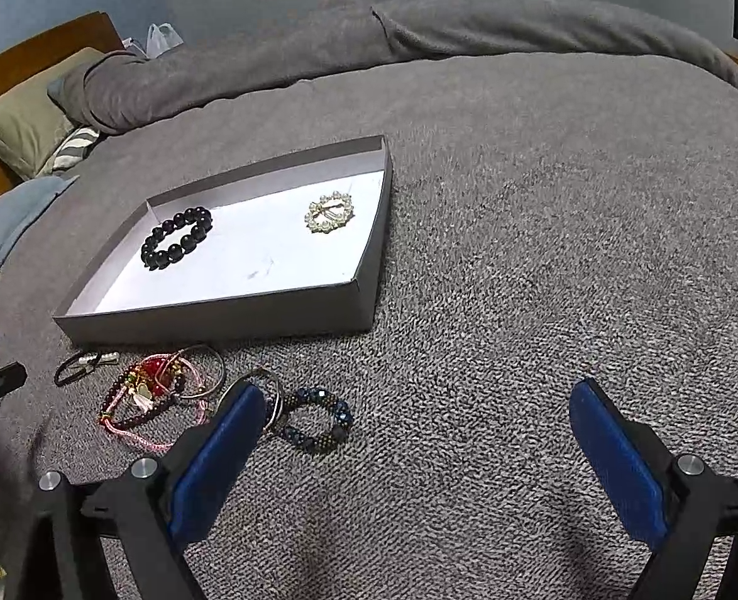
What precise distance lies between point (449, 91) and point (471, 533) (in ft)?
1.712

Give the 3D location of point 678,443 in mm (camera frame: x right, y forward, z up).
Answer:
(136, 124, -68)

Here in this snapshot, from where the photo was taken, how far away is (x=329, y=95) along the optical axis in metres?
0.584

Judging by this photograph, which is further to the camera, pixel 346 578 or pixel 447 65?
pixel 447 65

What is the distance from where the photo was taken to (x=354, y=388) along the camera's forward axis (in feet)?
0.616

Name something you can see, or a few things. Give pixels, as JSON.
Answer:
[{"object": "blue bead ring", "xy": [317, 420]}]

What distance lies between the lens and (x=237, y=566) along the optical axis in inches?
5.69

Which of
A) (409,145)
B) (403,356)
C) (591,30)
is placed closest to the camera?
(403,356)

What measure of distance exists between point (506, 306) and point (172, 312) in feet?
0.646

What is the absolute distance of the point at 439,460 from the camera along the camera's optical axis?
0.508 ft

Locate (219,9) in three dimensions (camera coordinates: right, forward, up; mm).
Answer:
(-997, 1774, 1760)

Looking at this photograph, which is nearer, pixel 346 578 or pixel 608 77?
pixel 346 578

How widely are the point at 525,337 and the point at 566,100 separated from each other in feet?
1.232

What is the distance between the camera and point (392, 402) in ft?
0.577

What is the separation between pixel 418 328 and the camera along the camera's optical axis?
203 mm

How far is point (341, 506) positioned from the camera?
0.500 feet

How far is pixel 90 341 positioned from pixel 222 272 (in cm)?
13.7

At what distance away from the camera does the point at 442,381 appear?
6.94 inches
